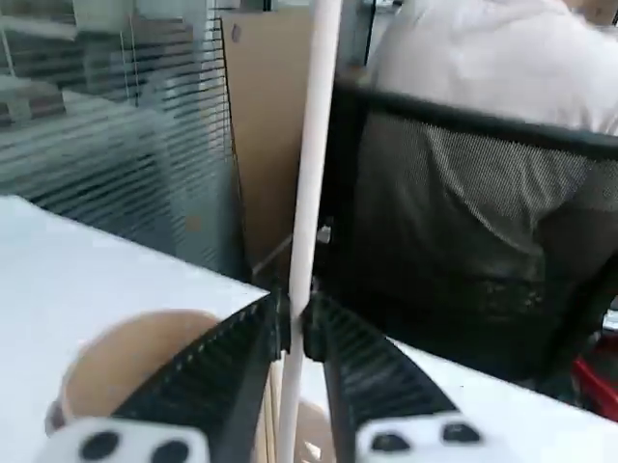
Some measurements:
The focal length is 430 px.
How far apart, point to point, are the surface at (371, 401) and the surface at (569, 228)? 64.1 centimeters.
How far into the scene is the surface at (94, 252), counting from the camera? 55.4 centimeters.
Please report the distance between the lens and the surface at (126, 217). 90.8 centimeters.
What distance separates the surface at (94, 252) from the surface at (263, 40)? 73.1 centimeters.
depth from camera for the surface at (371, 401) 8.7 centimeters.
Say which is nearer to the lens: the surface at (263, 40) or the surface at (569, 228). The surface at (569, 228).
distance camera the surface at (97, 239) 57.7 centimeters.
